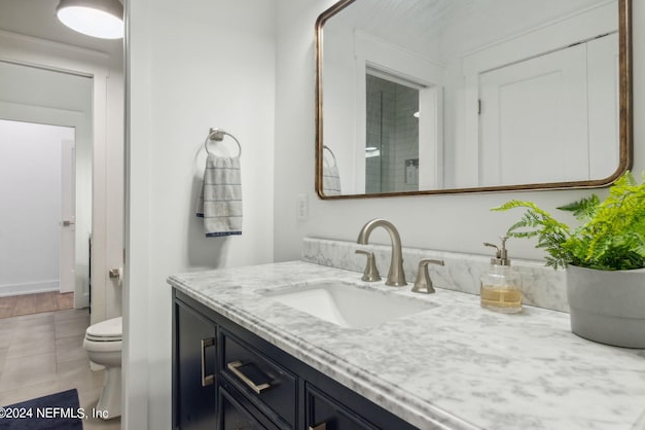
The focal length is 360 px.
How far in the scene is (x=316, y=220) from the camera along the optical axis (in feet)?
5.20

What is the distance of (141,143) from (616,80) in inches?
58.3

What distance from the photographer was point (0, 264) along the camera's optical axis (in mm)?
4151

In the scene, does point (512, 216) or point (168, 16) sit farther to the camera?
point (168, 16)

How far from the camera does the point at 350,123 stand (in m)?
1.44

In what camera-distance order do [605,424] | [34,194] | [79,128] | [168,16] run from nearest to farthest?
1. [605,424]
2. [168,16]
3. [79,128]
4. [34,194]

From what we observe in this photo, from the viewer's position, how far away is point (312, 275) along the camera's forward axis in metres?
1.29

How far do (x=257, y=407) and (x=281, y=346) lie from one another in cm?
21

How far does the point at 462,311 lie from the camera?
2.70 ft

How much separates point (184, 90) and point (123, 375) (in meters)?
1.18

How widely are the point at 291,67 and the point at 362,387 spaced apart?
1.55 metres

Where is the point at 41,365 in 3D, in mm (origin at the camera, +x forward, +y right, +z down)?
(2421, -1860, 998)

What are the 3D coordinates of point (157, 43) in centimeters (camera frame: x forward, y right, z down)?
(146, -66, -69)

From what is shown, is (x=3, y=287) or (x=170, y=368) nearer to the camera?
(x=170, y=368)

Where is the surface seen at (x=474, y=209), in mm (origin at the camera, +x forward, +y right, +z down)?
(1025, 430, -16)

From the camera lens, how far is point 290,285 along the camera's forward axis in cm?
113

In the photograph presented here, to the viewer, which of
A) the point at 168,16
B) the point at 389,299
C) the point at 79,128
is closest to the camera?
the point at 389,299

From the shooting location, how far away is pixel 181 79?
1524 mm

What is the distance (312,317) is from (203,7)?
1.47 meters

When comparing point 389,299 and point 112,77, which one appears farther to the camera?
point 112,77

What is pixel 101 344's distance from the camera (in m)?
1.86

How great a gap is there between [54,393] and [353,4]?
254cm

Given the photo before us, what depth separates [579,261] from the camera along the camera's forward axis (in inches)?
25.1
